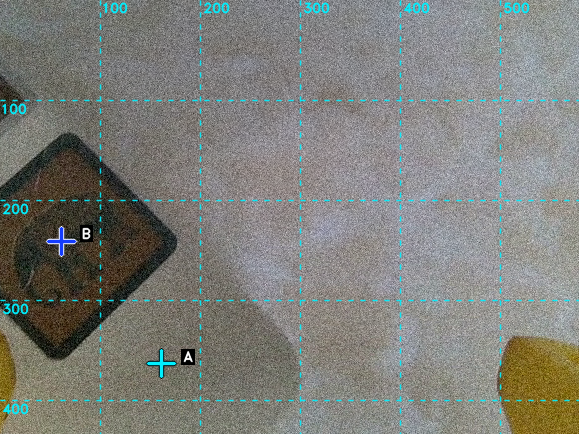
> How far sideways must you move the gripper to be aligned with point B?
About 4.5cm to the left, I think.
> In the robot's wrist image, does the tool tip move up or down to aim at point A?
Nudge it down.
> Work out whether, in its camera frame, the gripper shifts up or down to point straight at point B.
Up, in its own frame.
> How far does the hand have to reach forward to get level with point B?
Roughly 2.5cm.
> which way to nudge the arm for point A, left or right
Left for point A.
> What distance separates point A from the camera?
Approximately 11.0cm.
